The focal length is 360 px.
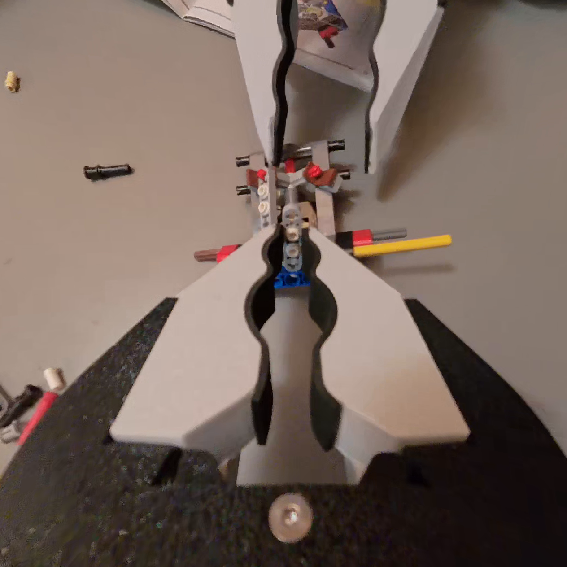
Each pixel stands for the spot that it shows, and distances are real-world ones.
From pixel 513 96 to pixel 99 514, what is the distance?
252 millimetres

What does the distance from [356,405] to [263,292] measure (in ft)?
0.14

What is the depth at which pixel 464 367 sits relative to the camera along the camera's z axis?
0.253ft

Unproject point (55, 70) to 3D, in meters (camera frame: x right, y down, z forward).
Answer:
(-0.146, -0.138, 0.231)

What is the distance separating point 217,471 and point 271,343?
111mm

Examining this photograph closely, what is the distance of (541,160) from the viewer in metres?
0.18

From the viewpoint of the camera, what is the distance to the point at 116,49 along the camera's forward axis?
0.757 ft

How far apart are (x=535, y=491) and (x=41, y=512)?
0.248ft

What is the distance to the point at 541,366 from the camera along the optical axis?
0.514 ft

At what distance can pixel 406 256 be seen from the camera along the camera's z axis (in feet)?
0.58

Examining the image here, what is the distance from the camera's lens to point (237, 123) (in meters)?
0.21

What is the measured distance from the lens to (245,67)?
0.484 ft

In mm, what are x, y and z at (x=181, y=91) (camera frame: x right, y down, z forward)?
(-62, -117, 217)

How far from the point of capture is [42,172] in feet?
0.69

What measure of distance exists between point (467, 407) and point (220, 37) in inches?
9.89

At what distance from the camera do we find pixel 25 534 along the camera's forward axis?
5.4 cm

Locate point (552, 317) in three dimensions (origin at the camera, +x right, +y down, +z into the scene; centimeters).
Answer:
(12.3, 1.5, 16.2)

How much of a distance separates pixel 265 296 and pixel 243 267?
0.040 feet
